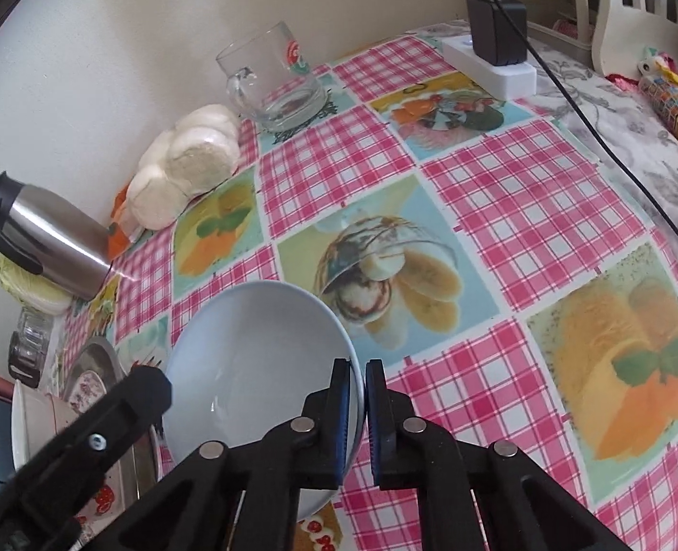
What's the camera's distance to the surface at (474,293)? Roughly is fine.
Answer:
15 centimetres
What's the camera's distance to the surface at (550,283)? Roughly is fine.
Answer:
13 centimetres
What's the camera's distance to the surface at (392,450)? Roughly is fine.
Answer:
7 centimetres
